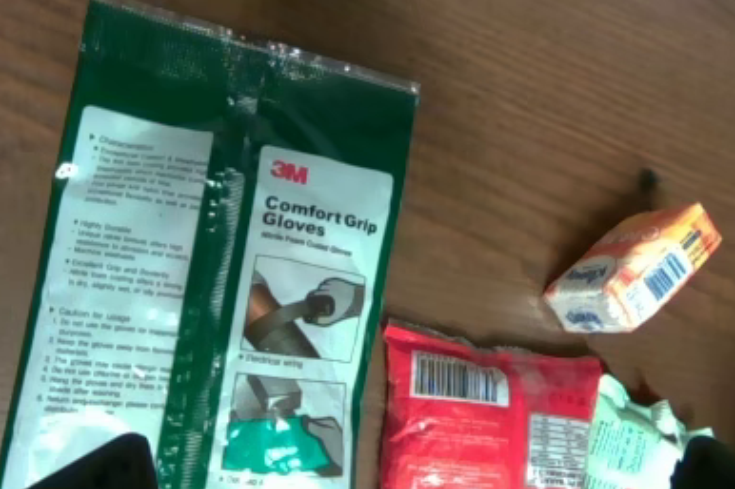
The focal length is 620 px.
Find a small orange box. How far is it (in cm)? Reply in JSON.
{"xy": [644, 259], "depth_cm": 28.0}
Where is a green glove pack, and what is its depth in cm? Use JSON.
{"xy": [229, 174], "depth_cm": 25.3}
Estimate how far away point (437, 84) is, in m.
0.307
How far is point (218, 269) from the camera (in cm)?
24.8
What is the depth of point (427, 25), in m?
0.308
